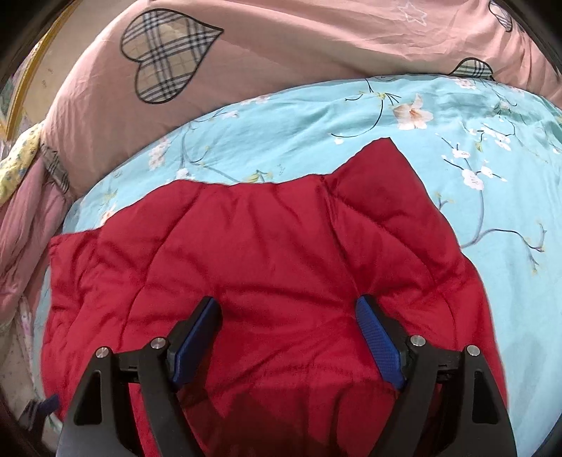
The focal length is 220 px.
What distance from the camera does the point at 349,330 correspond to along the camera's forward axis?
0.104 m

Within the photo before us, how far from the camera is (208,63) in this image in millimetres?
224

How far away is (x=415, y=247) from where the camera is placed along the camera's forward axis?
0.107 m

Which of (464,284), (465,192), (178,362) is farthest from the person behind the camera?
(465,192)

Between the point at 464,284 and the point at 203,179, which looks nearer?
the point at 464,284

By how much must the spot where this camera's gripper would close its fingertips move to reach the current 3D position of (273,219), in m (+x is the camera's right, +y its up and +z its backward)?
(-0.008, 0.049, -0.004)

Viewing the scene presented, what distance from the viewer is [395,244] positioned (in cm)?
10.9

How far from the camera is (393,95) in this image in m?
0.205

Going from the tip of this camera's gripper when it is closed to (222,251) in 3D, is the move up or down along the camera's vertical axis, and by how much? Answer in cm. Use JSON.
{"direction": "up", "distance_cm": 2.9}

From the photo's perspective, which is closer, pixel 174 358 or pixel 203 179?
pixel 174 358

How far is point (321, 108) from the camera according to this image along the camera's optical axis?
9.17 inches

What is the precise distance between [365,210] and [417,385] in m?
0.098

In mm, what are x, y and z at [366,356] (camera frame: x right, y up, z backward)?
(40, -58, -90)

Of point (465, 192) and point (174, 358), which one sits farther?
point (465, 192)

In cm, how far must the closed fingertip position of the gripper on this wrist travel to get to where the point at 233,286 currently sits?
3.3

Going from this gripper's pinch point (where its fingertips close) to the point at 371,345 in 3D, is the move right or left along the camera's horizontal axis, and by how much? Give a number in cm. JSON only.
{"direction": "right", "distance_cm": 3.9}

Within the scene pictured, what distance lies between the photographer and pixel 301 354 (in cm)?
10.1

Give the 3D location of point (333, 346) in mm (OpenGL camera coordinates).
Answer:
(25, -55, -99)

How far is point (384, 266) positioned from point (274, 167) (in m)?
0.165

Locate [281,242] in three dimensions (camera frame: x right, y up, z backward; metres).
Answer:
(-0.002, -0.002, -0.126)

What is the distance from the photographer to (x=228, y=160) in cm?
25.1

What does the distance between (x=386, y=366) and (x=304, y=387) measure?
4.4cm

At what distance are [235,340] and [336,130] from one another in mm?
230

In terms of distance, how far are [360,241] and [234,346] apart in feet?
0.300

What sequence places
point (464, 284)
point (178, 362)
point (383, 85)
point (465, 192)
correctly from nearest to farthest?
point (178, 362) < point (464, 284) < point (465, 192) < point (383, 85)

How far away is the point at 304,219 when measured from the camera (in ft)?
0.421

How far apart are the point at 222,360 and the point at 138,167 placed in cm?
37.7
